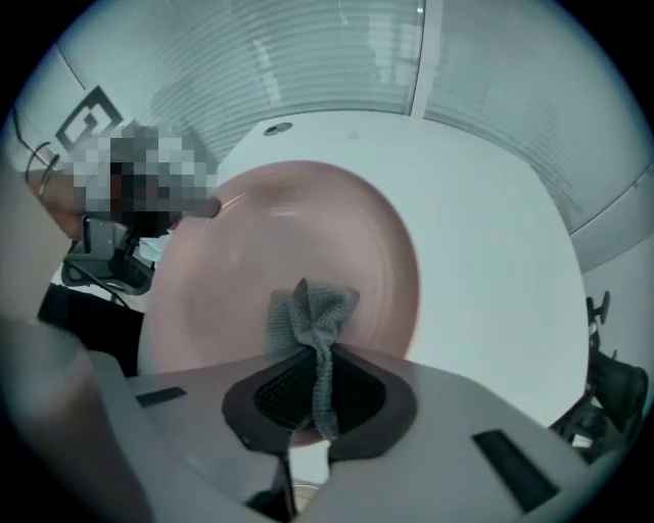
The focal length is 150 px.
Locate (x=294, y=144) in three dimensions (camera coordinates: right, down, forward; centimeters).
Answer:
(-5.4, -21.0, 22.6)

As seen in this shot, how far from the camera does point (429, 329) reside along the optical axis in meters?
0.11

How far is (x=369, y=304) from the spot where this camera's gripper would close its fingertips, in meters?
0.05

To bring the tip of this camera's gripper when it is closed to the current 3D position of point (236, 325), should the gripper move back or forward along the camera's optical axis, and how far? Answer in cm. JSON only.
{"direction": "forward", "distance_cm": 2.2}

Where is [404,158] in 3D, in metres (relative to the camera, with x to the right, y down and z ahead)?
(0.112, -0.153, 0.183)

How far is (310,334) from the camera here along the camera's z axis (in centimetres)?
10.2

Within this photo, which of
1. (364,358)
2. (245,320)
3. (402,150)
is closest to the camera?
(364,358)

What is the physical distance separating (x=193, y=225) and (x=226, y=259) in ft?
0.21

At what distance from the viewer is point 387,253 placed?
128 mm

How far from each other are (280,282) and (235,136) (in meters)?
0.55

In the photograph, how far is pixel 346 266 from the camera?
5.25 inches

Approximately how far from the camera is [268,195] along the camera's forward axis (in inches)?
6.45

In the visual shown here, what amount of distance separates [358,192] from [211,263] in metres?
0.17

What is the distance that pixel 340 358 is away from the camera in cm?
8.5

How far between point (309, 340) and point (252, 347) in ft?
0.20

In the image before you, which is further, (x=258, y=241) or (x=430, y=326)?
(x=258, y=241)

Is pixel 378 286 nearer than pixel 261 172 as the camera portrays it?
Yes

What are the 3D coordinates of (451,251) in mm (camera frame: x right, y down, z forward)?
(123, -13, 128)

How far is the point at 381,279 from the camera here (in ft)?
0.41

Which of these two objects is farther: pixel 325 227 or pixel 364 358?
pixel 325 227

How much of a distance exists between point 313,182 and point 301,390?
17.9 centimetres

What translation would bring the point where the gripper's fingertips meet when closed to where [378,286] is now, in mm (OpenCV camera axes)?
(50, -35, 17)

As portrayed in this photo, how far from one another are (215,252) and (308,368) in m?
0.15

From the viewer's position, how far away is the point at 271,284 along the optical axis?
0.457 ft

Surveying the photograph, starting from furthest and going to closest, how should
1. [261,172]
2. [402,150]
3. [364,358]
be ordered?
[402,150] > [261,172] > [364,358]

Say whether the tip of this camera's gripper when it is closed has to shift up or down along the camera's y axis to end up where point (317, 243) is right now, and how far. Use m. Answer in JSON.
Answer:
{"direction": "up", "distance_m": 0.073}

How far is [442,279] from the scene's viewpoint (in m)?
0.12
